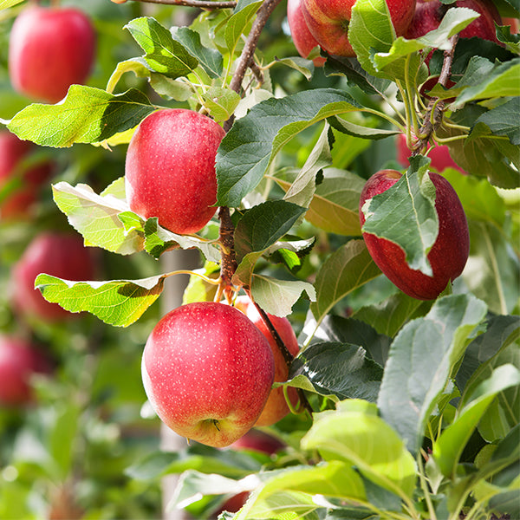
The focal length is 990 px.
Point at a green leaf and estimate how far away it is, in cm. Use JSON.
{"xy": [425, 364], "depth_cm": 47.8}
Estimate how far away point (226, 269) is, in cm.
60.7
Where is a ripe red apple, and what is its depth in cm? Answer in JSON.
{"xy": [208, 373], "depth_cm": 54.6}
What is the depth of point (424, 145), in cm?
56.8
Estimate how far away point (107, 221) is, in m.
0.601
